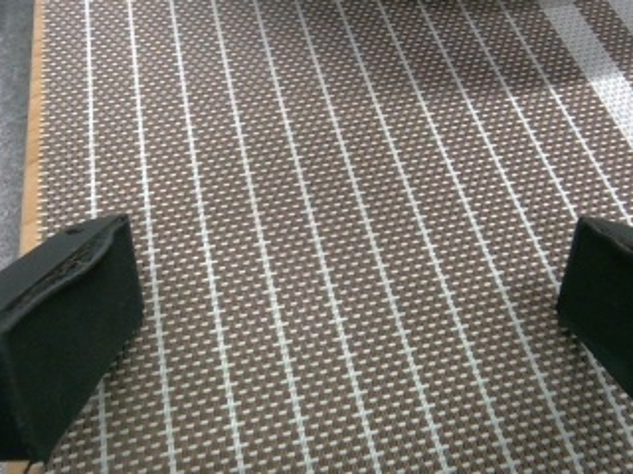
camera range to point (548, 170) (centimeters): 11.1
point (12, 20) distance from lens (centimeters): 96.5
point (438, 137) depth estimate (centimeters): 11.5
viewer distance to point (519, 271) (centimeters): 10.0
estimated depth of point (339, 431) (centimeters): 8.6
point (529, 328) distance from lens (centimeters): 9.4
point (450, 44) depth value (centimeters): 12.9
